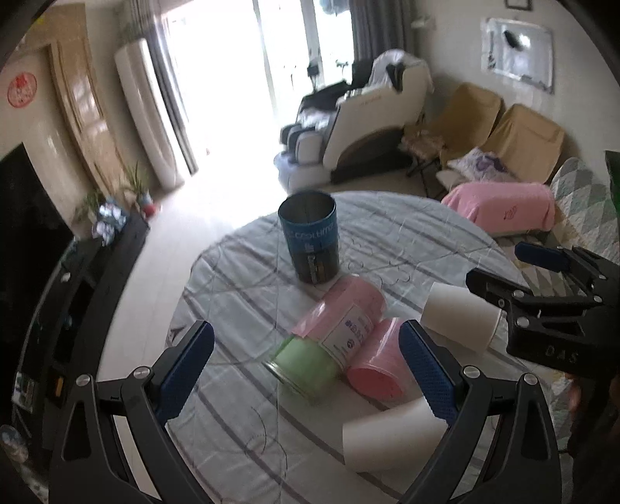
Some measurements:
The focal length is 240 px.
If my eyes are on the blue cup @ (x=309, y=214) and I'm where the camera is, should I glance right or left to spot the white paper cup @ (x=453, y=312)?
right
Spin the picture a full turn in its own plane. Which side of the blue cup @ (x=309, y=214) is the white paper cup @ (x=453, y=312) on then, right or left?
right
